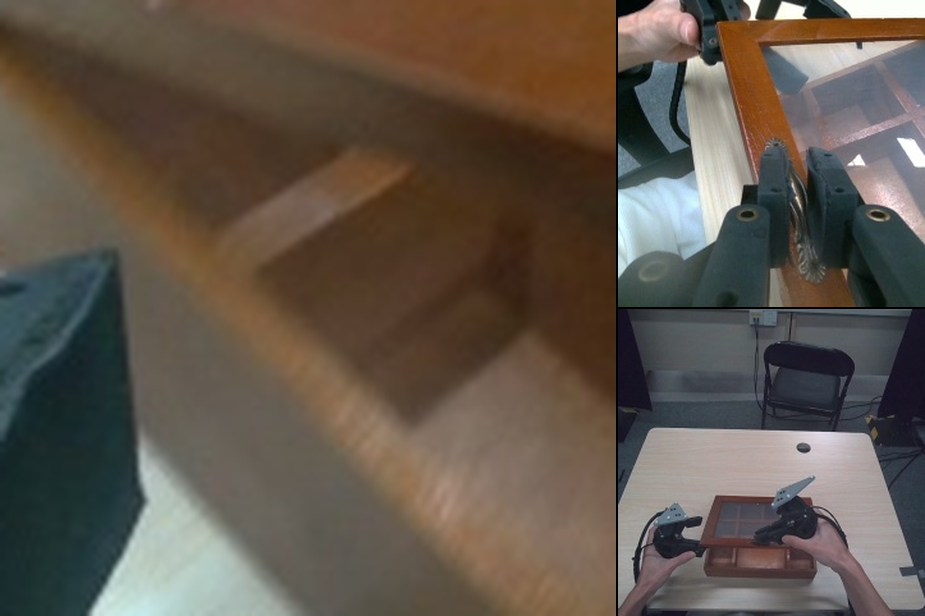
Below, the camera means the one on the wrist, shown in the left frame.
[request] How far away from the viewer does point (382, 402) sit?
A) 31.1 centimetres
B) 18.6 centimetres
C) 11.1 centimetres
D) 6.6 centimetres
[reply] B
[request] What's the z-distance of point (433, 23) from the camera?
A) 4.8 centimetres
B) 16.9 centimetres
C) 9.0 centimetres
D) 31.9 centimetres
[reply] C
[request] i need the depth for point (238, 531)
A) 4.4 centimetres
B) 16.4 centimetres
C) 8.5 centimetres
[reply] B
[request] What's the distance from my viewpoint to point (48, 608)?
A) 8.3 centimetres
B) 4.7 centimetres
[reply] A
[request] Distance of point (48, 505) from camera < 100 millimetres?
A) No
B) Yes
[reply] B
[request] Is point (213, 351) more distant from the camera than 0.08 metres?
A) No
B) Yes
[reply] B
